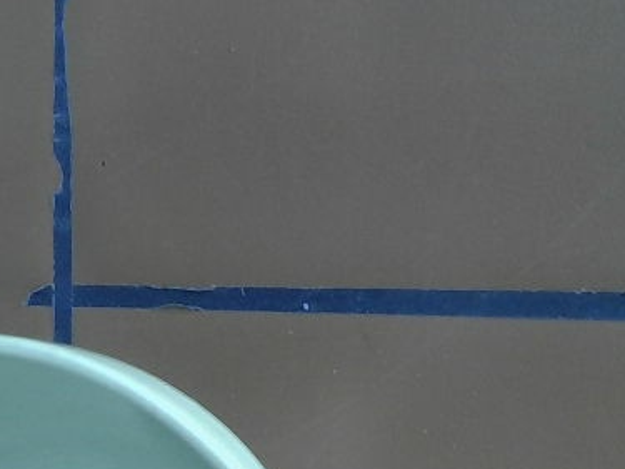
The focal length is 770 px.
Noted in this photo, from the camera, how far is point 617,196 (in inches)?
10.72

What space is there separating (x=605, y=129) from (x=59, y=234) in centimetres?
22.8

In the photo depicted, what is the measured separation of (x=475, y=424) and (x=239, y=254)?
4.43 inches

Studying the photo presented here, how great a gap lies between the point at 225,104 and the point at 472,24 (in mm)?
101

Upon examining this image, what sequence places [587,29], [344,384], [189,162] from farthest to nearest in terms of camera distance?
[189,162] > [344,384] > [587,29]

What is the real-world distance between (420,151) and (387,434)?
0.108 metres

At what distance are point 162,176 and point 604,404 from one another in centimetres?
19.2

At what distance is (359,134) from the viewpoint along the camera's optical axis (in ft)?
0.983

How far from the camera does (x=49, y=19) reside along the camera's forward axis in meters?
0.343

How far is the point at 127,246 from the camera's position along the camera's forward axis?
1.080 ft

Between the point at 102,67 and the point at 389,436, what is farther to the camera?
the point at 102,67

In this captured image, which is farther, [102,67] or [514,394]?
[102,67]

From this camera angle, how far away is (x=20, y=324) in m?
0.345

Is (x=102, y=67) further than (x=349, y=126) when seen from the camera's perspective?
Yes

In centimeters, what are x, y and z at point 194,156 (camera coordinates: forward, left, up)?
(32.0, 4.9, 3.3)

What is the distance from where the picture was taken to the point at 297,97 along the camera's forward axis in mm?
308

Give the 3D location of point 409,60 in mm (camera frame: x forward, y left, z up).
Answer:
(295, -36, 65)

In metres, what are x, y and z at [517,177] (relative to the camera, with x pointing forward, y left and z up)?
(0.282, -0.073, 0.020)

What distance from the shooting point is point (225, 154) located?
0.316m

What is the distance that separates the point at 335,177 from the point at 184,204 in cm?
6.7

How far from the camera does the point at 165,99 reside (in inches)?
12.79

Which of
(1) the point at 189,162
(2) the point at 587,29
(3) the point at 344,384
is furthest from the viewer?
(1) the point at 189,162

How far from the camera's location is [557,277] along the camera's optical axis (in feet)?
0.911
